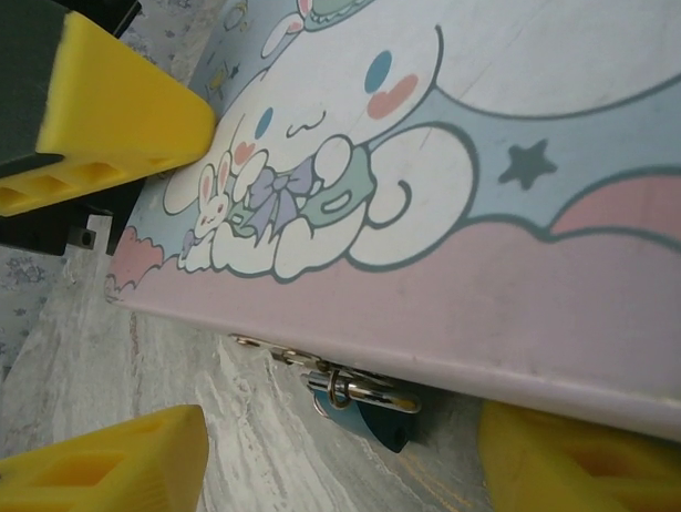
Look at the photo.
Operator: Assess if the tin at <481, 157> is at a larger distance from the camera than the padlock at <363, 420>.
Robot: No
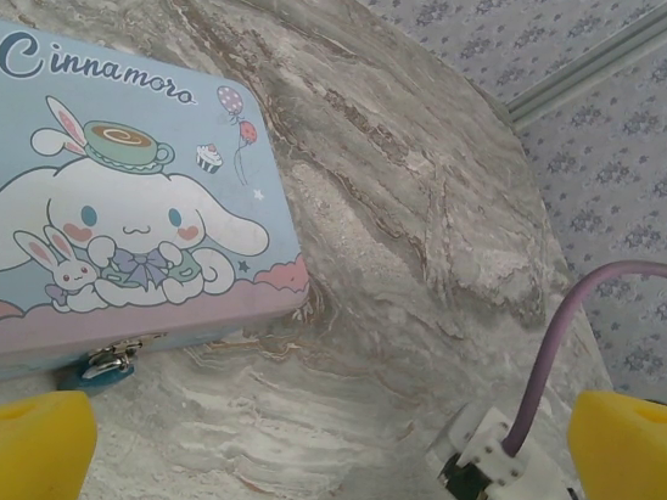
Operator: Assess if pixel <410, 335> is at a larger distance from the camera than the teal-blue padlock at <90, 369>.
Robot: Yes
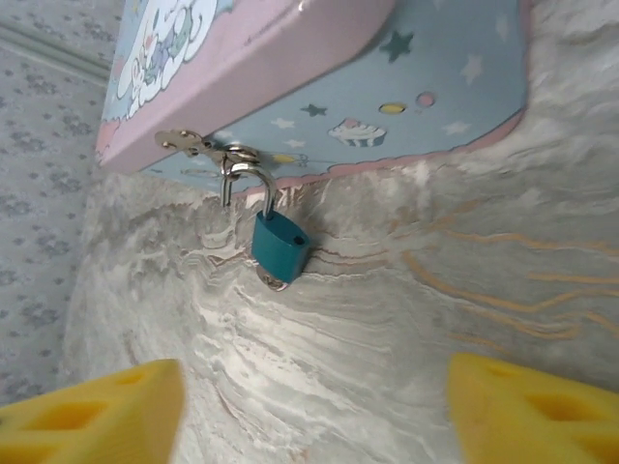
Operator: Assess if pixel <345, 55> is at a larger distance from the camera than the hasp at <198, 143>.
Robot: No
